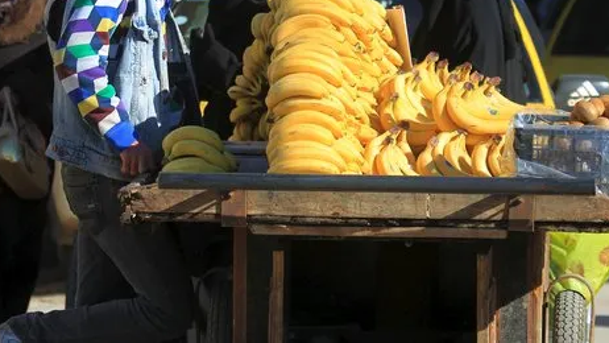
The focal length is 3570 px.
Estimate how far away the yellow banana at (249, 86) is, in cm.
1159.9
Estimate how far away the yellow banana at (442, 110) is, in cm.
1067.2
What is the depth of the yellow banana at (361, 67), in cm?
1103.3
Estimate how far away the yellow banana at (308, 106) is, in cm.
1045.5
